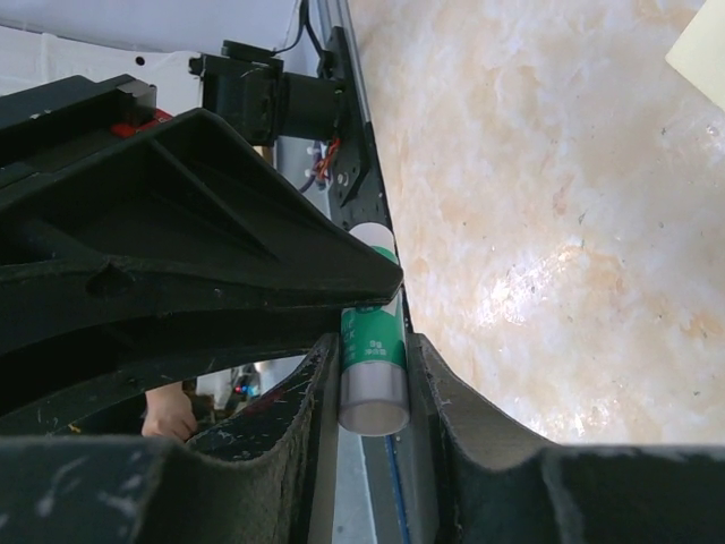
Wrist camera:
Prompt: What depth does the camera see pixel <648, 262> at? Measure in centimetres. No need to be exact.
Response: 19 centimetres

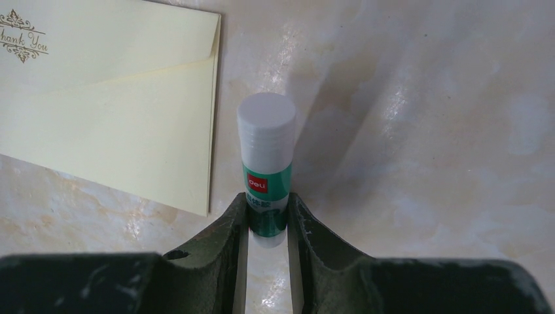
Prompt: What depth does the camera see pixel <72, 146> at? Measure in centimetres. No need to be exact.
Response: 17 centimetres

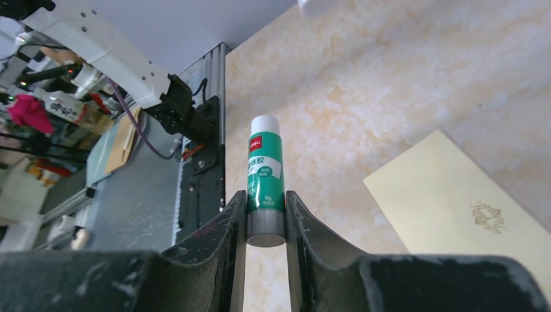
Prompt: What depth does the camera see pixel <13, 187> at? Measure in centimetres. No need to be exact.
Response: 395 centimetres

